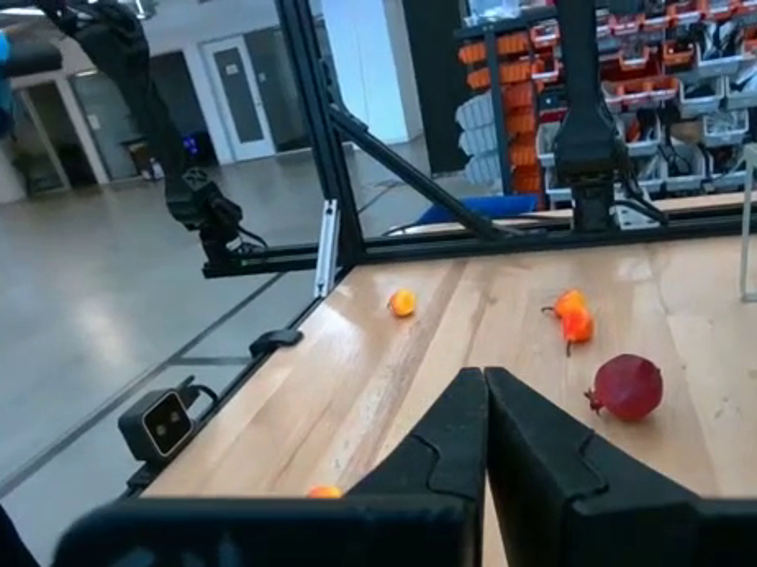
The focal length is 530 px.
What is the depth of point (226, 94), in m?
5.219
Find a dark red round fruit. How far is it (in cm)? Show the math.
Location: (628, 379)
Opposite edges: (614, 414), (643, 357)
Size in the image = sqrt((643 - 614)^2 + (414 - 357)^2) = 64 px
Physical size: about 4.7 cm
Depth = focal length * physical size / size in the image = 530 * 4.7 / 64 = 38.9 cm
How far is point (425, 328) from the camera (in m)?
0.601
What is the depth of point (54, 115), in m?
5.248
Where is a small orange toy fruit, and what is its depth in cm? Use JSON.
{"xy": [402, 300], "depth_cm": 63.7}
